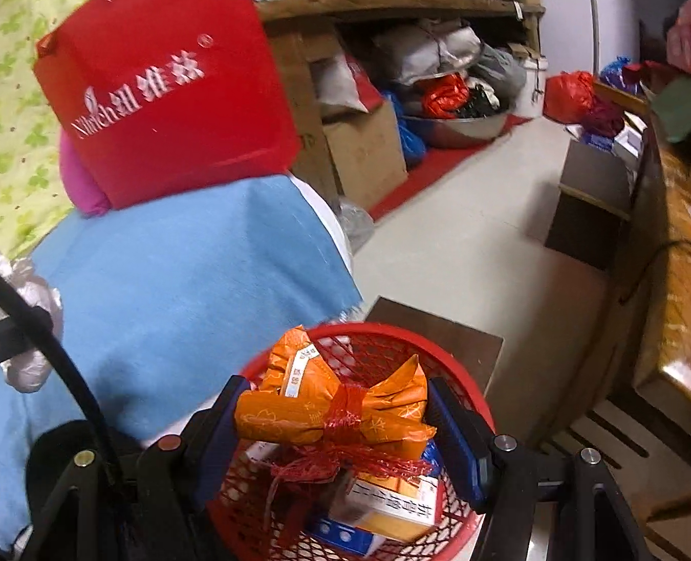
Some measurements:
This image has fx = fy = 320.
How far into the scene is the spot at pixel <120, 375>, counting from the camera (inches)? Somewhere near 8.9 in.
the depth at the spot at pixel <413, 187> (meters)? The depth is 1.015 m.
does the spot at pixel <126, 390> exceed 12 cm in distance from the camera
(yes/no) yes
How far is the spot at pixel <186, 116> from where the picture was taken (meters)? It's about 0.295 m away.
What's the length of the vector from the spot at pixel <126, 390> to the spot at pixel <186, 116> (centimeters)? Just about 30.1 cm.
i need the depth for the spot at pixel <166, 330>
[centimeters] I'd say 25.4 cm.
